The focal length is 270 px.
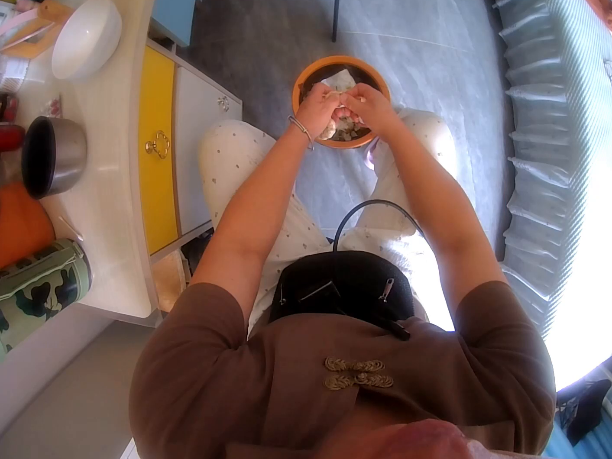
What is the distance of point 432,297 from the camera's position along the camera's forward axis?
0.45m

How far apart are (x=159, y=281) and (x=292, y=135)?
18.43 inches

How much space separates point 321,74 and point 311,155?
1.186 ft

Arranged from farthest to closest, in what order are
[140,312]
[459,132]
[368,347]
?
[459,132] → [140,312] → [368,347]

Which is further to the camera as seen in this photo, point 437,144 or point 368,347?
point 437,144

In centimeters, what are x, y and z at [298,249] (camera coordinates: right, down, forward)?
(-1.3, 3.5, 47.0)

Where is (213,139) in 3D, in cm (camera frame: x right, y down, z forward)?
(-15.7, -15.2, 41.6)

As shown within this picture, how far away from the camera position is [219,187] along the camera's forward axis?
0.43 m

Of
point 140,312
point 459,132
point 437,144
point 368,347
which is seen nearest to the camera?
point 368,347

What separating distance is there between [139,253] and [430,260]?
457 millimetres

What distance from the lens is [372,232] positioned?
456 mm

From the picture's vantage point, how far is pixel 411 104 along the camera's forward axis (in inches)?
35.16

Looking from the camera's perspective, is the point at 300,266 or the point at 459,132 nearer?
the point at 300,266

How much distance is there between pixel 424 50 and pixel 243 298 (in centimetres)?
111.9

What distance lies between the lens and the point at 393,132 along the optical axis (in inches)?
15.75

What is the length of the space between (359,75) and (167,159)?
57.6 cm

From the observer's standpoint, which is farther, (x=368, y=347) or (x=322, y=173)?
(x=322, y=173)

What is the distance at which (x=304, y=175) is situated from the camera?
3.345ft

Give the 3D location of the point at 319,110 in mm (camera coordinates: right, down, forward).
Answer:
(23, -196, 411)

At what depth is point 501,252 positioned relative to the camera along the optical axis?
0.97 m

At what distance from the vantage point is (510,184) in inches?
35.87

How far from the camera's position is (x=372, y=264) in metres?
0.42

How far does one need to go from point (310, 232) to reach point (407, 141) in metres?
0.24
